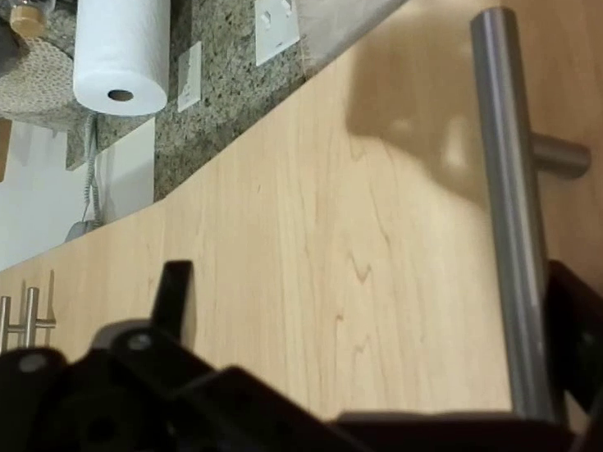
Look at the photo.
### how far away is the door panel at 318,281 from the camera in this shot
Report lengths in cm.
35.4 cm

